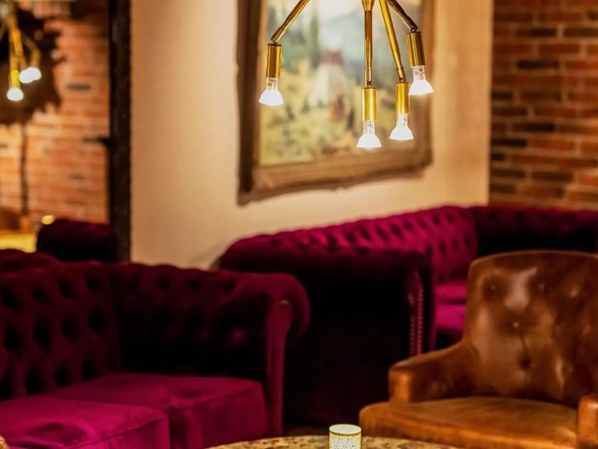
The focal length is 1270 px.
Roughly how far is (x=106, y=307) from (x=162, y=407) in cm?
74

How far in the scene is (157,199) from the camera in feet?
17.4

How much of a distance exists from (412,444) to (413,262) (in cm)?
183

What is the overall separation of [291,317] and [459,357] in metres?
0.62

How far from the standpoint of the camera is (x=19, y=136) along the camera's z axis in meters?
4.91

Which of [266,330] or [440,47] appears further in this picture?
[440,47]

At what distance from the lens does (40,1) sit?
16.2ft

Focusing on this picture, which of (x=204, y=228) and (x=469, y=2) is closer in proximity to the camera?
(x=204, y=228)

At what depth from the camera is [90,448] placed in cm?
367

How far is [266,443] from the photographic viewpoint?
330 cm

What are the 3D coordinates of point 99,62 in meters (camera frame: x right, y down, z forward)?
(-0.79, -0.64, 5.04)

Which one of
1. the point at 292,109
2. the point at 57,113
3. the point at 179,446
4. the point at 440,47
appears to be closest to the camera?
the point at 179,446

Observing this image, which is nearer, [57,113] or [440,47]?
[57,113]

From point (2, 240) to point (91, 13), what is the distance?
3.15 ft

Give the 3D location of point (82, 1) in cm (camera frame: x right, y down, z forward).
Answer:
(-85, -88, 500)

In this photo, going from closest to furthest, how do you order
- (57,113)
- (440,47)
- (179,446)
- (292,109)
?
(179,446), (57,113), (292,109), (440,47)

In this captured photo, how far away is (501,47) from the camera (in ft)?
25.8

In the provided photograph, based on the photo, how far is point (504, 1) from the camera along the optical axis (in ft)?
25.6

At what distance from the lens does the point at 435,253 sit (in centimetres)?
662

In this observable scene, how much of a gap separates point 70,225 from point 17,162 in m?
0.33

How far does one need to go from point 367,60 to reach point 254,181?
2911 millimetres

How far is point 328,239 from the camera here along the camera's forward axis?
5.83 meters

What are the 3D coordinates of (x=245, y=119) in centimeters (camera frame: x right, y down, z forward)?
(-24, -47, 571)
